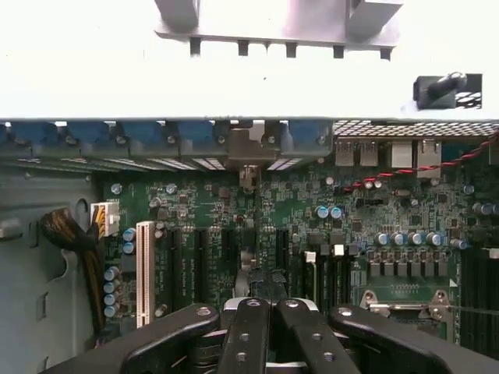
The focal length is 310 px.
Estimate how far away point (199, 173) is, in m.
0.234
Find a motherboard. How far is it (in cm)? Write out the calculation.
Pixel: (383, 245)
Edges: (105, 253), (483, 253)
Apparent span = 483 - 105 = 378 px
Actual span ≈ 28.1 cm
Depth = focal length × actual span / apparent span = 310 × 28.1 / 378 = 23.0 cm
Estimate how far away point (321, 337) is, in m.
0.087
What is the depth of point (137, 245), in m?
0.219
